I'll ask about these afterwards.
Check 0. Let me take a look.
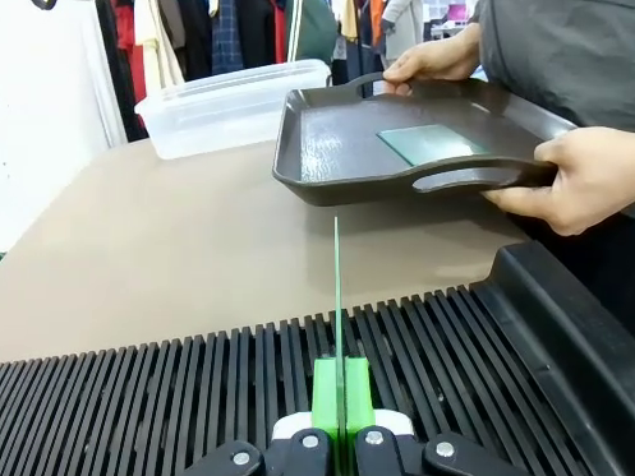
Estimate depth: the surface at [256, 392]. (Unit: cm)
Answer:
24.6 centimeters.
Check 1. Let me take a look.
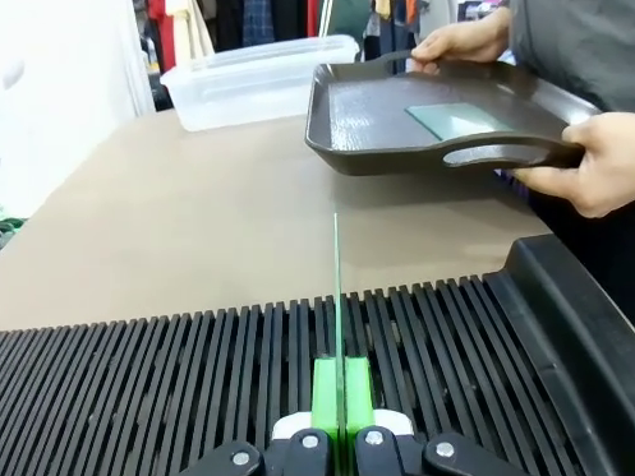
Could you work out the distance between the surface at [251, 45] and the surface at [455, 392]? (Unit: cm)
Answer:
Around 183.3 centimeters, point to point.
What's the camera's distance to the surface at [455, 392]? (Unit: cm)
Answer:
The camera is 21.4 centimeters from the surface at [455, 392].
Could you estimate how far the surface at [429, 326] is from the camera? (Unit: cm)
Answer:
I'd say 25.7 centimeters.
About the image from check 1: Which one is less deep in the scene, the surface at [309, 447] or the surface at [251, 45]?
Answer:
It's the surface at [309, 447].
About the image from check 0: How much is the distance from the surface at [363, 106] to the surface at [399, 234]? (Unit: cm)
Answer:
Close to 26.6 centimeters.
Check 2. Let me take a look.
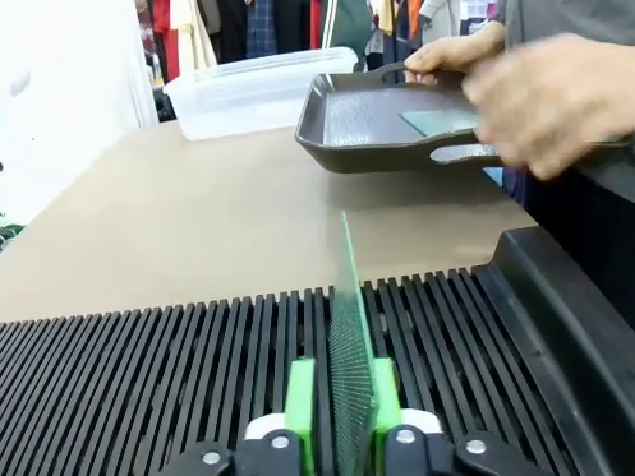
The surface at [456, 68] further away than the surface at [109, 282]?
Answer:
yes
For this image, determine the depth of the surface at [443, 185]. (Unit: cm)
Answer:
It's roughly 46.8 centimeters from the lens.
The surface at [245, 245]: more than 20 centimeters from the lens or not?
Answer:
yes
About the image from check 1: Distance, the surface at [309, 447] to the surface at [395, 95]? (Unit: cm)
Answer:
Just about 49.8 centimeters.
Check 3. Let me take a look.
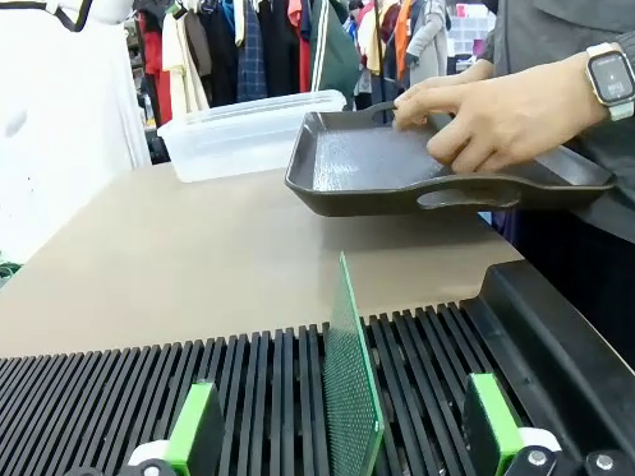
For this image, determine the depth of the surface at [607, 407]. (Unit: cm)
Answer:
That's 16.5 centimeters.
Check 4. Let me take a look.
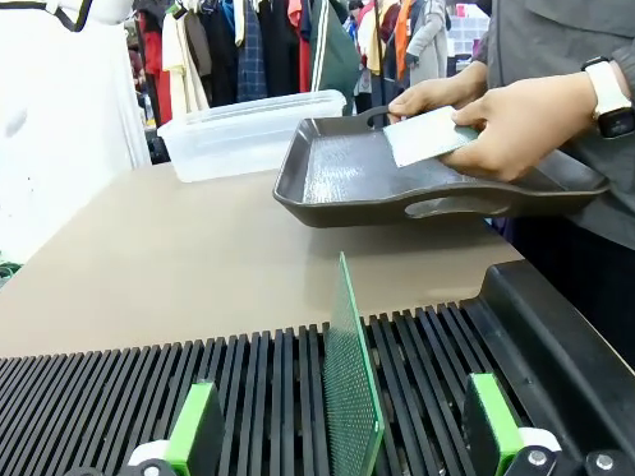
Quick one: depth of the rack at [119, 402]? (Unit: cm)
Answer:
The depth is 25.6 centimeters.
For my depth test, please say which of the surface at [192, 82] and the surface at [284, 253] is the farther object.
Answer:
The surface at [192, 82] lies farther out.
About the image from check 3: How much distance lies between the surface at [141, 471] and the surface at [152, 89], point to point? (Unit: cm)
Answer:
I'd say 218.0 centimeters.
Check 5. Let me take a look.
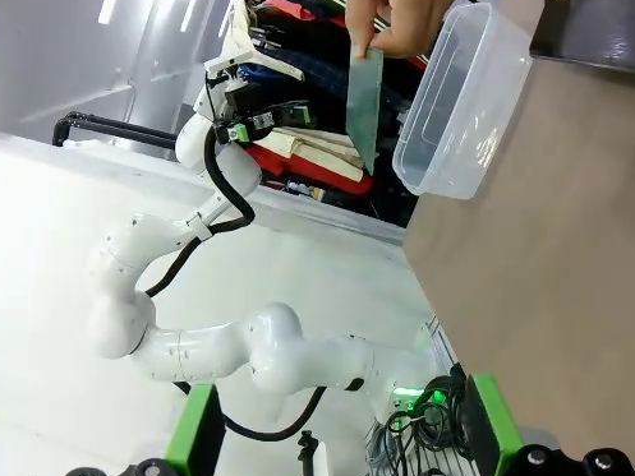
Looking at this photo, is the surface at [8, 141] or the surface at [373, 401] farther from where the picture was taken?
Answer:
The surface at [8, 141] is more distant.
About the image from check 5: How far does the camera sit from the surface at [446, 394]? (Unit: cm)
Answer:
Its depth is about 84.3 centimeters.
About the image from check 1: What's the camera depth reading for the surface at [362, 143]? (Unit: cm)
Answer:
It's 41.2 centimeters away.
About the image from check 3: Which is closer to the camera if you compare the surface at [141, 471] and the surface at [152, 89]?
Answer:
The surface at [141, 471], I think.
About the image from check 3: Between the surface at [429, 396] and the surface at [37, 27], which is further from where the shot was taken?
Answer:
That's the surface at [37, 27].
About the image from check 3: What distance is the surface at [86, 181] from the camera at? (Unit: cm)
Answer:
Around 190.7 centimeters.
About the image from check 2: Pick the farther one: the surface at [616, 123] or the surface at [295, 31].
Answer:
Probably the surface at [295, 31].
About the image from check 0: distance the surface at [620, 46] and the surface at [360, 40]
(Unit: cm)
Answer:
Somewhere around 337.3 centimeters.
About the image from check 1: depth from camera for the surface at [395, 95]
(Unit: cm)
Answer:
Roughly 54.4 centimeters from the viewpoint.
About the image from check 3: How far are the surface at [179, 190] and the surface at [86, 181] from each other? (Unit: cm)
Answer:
They're about 142.2 centimeters apart.
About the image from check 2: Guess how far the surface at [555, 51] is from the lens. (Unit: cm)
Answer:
The depth is 26.2 centimeters.
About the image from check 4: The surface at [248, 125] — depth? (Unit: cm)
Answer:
Around 73.2 centimeters.
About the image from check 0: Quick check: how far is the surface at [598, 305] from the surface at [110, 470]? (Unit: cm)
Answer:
Looks like 27.4 centimeters.
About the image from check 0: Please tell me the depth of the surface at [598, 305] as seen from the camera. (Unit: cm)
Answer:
Depth: 21.9 centimeters.
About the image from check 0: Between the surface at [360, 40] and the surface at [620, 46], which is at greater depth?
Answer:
The surface at [360, 40] is the more distant one.
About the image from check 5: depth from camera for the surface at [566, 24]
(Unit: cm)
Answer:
Its depth is about 48.4 centimeters.
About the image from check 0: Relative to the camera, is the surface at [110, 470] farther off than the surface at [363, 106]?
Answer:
no
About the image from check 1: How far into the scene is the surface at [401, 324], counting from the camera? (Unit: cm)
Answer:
Approximately 26.2 centimeters.
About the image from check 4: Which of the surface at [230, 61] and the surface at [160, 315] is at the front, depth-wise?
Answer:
I'd say the surface at [160, 315].
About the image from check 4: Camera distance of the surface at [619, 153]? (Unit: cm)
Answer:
The camera is 37.6 centimeters from the surface at [619, 153].
